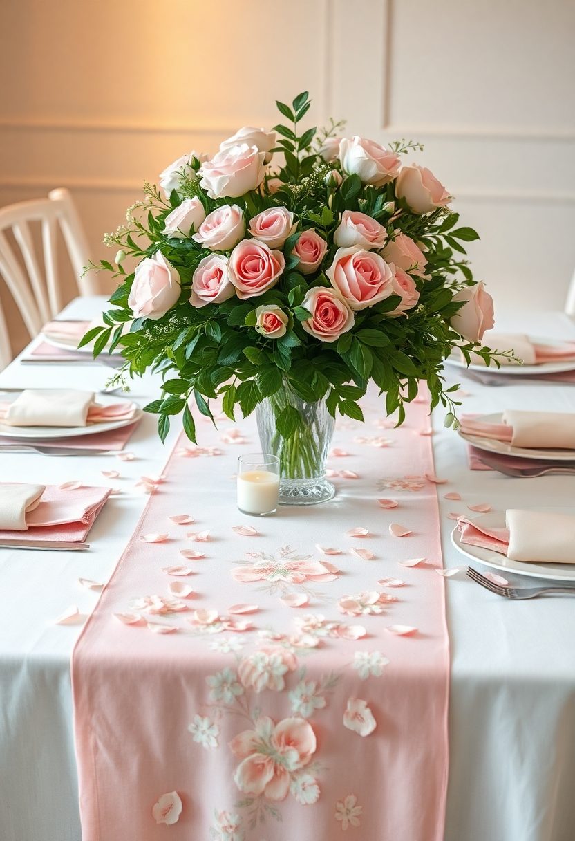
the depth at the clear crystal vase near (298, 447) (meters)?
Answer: The depth is 1.703 meters.
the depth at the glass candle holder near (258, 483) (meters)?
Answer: The depth is 1.649 meters.
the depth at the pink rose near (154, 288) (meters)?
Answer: The depth is 1.557 meters.
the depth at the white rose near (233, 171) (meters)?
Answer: The depth is 1.557 meters.
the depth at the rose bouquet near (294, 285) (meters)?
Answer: The depth is 1.556 meters.
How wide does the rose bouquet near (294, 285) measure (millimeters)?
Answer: It's about 443 millimeters across.
